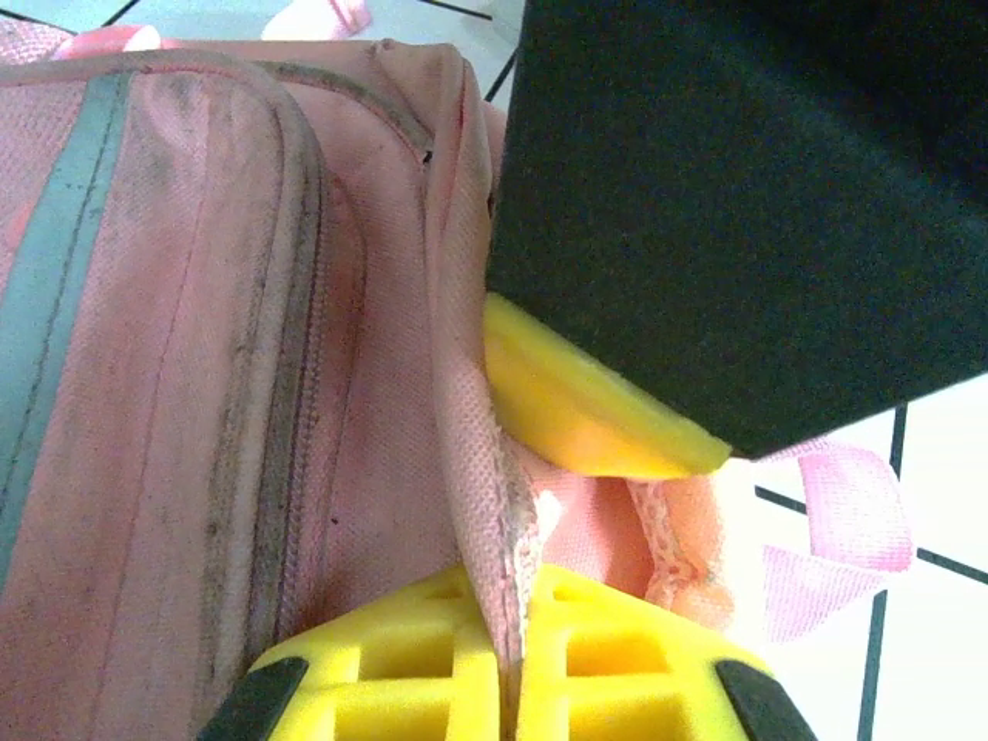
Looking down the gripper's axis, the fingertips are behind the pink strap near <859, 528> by 8 cm.
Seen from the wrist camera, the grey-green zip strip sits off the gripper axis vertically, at 3 cm up.
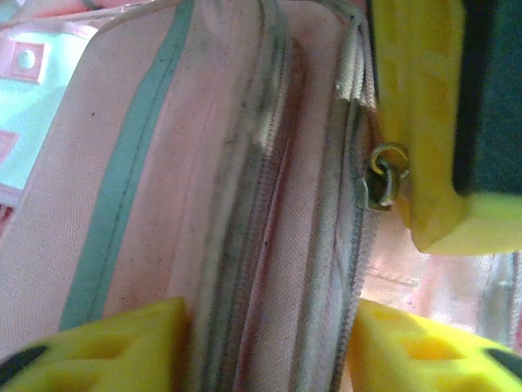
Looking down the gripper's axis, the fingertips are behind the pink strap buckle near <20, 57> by 14 cm.
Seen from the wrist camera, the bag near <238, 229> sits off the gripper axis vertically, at 3 cm up.
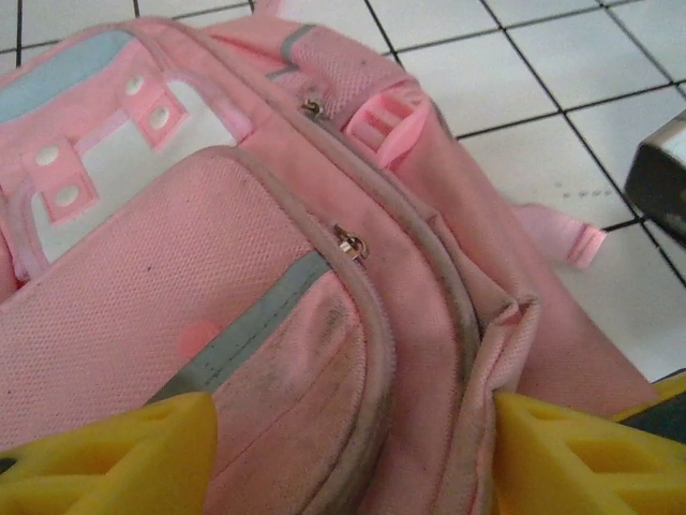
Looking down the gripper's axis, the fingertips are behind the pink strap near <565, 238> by 18 cm.
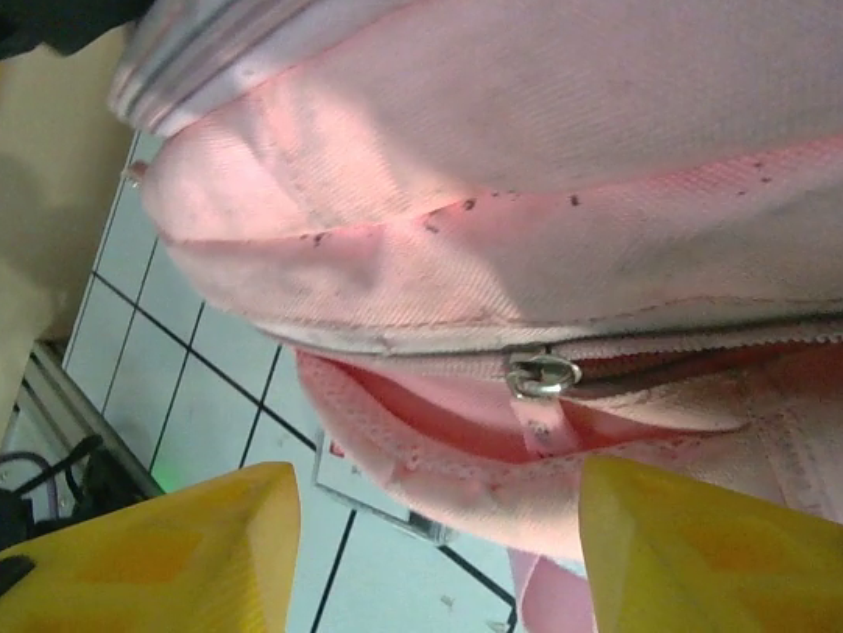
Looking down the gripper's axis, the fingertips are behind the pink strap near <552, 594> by 8 cm.
